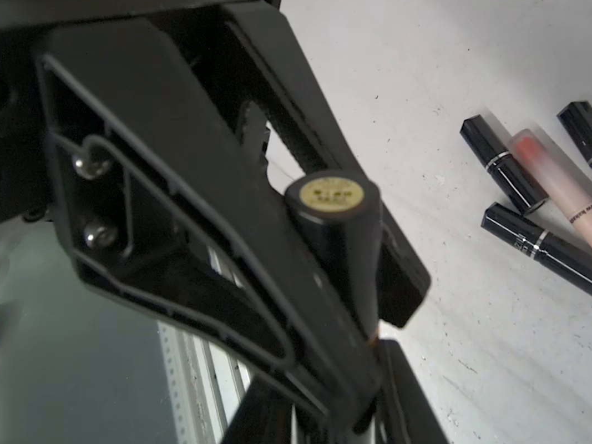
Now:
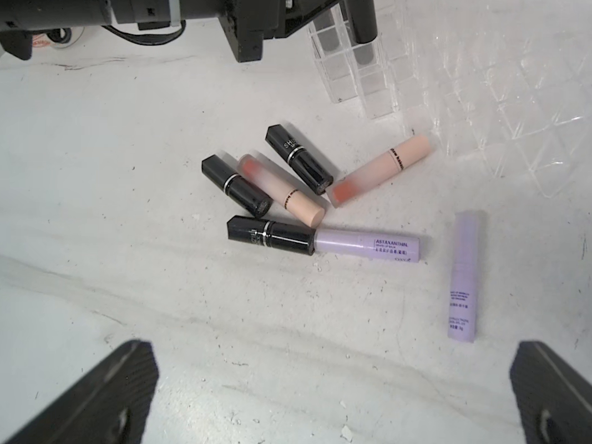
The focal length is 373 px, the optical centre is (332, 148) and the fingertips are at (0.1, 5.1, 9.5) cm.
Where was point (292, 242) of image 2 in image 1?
[576, 275]
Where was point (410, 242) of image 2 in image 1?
out of view
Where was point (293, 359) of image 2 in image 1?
[537, 401]
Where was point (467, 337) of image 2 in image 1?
out of view
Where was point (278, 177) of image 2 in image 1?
[568, 176]
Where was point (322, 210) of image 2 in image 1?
out of view
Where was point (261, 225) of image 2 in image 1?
[532, 231]
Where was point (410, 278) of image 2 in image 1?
out of view
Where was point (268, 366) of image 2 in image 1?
[502, 389]
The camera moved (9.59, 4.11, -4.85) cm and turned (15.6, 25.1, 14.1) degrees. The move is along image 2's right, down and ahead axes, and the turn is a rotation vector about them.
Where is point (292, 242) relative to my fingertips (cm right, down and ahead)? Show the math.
Same point in image 1: (576, 275)
Lens distortion: small
Corrected for the turn = (576, 275) rotated by (-15.6, -25.1, -14.1) degrees = (431, 323)
Disparity in x = 431 - 292 = 139 px
Pixels from centre = 431 - 332 = 99 px
Depth = (focal length * move right - pixels from centre * move ahead) / disparity = (373 * 9.59 - 99 * (-4.85)) / 139 = (3577.07 - (-480.15)) / 139 = 4057.22 / 139 = 29.2 cm
Right of the camera ~ -3.1 cm
Down from the camera ~ 6.9 cm
Offset = (right, down, depth) - fingertips = (-3.1, 6.9, 29.2) - (0.1, 5.1, 9.5) = (-3.2, 1.8, 19.7) cm
Between the fingers? no
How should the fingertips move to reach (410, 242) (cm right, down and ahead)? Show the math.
Same point in image 1: out of view, so can't triangulate
Estimated depth ~ 27.8 cm
Right of the camera ~ 5.8 cm
Down from the camera ~ 6.5 cm
Offset = (right, down, depth) - fingertips = (5.8, 6.5, 27.8) - (0.1, 5.1, 9.5) = (5.7, 1.4, 18.3) cm
Between the fingers? no
